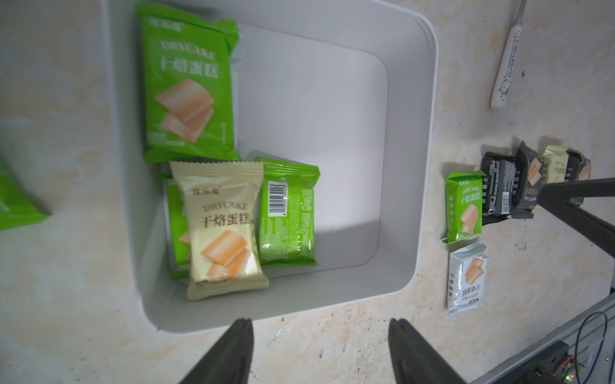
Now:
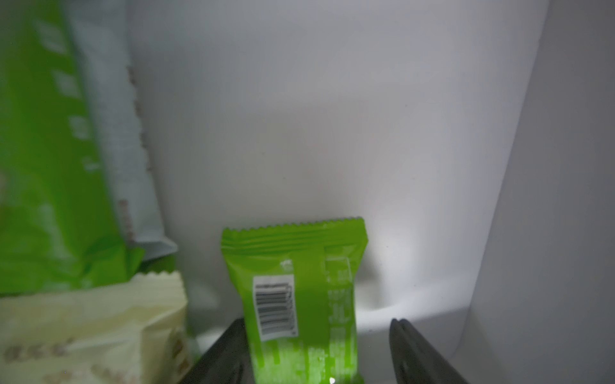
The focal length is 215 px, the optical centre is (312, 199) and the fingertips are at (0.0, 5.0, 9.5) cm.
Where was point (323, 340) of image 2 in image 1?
[298, 220]
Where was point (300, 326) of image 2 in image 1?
[288, 210]
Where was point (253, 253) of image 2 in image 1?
[269, 171]
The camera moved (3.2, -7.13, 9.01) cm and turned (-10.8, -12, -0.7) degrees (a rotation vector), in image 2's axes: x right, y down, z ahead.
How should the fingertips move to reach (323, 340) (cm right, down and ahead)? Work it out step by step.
Same point in image 1: (298, 220)
Lens distortion: small
Without the rotation = (298, 220) rotated by (10.8, 12, 0.7) degrees = (343, 179)
Disparity in y = 179 - 340 = -161 px
Pixels from centre = 179 - 199 = -20 px
Depth = (focal length * move down - pixels from centre * move ahead) / disparity = (215 * (-7.13) - (-20) * 9.01) / (-161) = (-1532.95 - (-180.2)) / (-161) = -1352.75 / (-161) = 8.4 cm
Right of the camera ~ 0.5 cm
Down from the camera ~ 5.1 cm
Offset = (right, down, depth) - fingertips = (0.5, 5.1, 8.4) - (0.0, 5.0, 9.5) = (0.5, 0.1, -1.1) cm
Between the fingers? yes
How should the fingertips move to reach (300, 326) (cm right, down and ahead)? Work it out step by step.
Same point in image 1: (288, 210)
Lens distortion: small
Without the rotation = (288, 210) rotated by (10.8, 12, 0.7) degrees = (333, 169)
Disparity in y = 169 - 326 = -157 px
Pixels from centre = 169 - 199 = -30 px
Depth = (focal length * move down - pixels from centre * move ahead) / disparity = (215 * (-7.13) - (-30) * 9.01) / (-157) = (-1532.95 - (-270.3)) / (-157) = -1262.65 / (-157) = 8.0 cm
Right of the camera ~ -0.4 cm
Down from the camera ~ 4.4 cm
Offset = (right, down, depth) - fingertips = (-0.4, 4.4, 8.0) - (0.0, 5.0, 9.5) = (-0.4, -0.6, -1.5) cm
Between the fingers? maybe
